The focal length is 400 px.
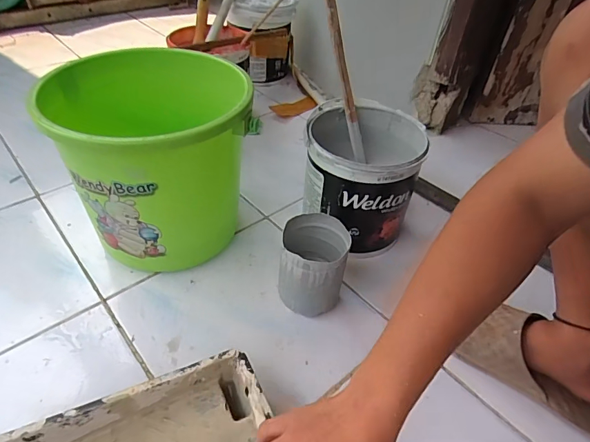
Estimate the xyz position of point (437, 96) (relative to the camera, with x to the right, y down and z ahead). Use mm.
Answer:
(320, -281, 923)

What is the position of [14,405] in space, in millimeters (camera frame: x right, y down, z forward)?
(-331, 217, 463)

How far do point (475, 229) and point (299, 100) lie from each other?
0.856m

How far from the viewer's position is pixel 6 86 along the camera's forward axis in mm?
1070

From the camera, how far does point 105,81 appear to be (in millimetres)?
573

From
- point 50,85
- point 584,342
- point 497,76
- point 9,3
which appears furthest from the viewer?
point 9,3

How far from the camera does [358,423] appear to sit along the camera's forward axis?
31.6 cm

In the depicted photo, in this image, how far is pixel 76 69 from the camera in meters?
0.549

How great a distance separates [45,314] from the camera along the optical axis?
55.4 cm

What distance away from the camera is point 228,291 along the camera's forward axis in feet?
1.951

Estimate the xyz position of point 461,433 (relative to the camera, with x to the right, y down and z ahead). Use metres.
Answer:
(0.192, 0.247, 0.477)

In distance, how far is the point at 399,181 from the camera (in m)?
0.582

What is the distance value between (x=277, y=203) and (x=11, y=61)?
104.3cm

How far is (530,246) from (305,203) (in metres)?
0.382

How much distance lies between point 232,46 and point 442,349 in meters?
0.751

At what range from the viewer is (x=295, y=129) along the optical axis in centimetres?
96.2

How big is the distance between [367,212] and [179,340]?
1.051 ft

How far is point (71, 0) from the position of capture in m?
1.466

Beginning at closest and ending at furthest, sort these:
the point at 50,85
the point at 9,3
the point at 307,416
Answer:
the point at 307,416 < the point at 50,85 < the point at 9,3

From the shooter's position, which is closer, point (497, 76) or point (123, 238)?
point (123, 238)

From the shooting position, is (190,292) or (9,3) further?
(9,3)

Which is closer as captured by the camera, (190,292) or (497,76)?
(190,292)

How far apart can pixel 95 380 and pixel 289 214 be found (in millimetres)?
404
